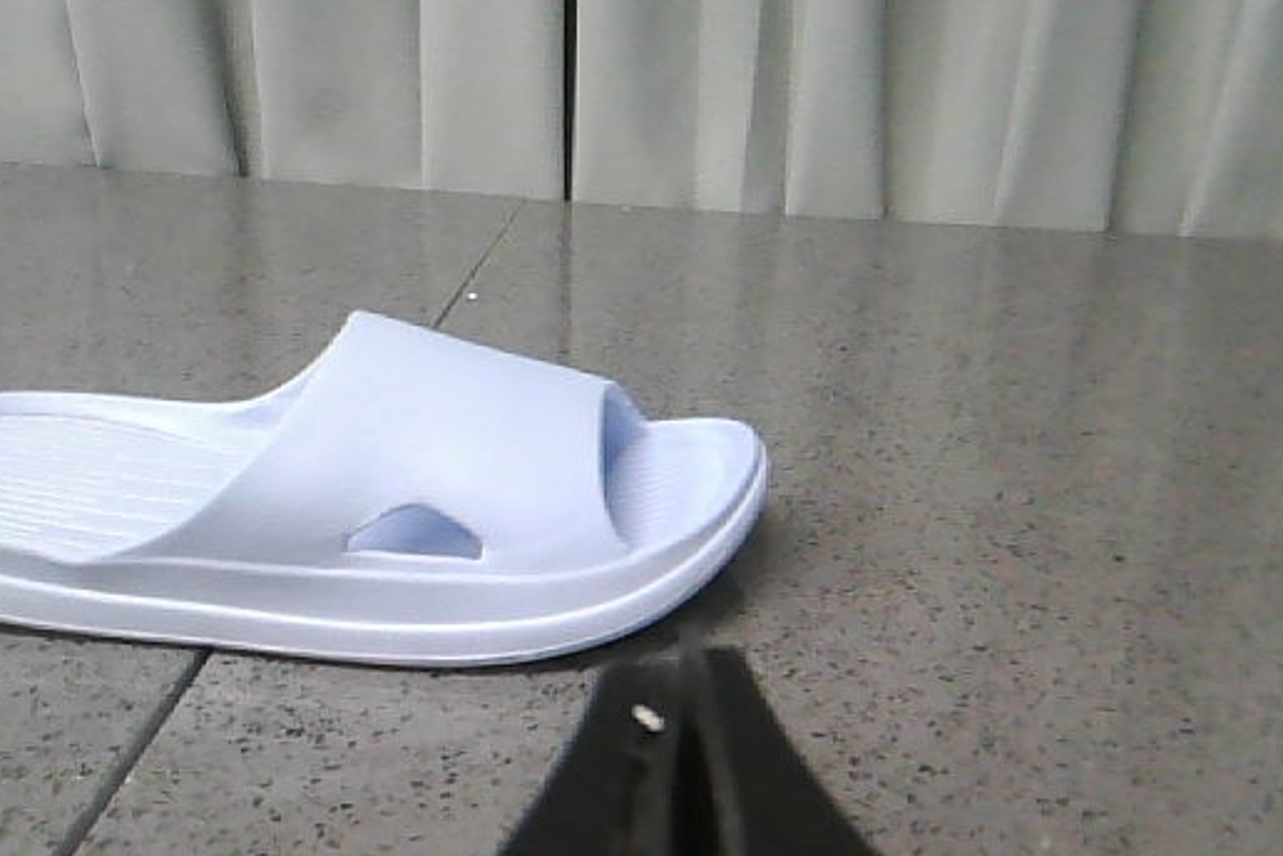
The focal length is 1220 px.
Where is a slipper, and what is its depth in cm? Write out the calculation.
Pixel: (436, 501)
Endpoints: (296, 652), (327, 350)
Span in the image = √((327 - 296)² + (652 - 350)²) = 304 px
Real span ≈ 7.5 cm
Depth = focal length · real span / span in the image = 1220 · 7.5 / 304 = 30.1 cm
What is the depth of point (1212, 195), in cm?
71.0
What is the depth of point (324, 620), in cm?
28.5
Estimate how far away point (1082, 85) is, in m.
0.687
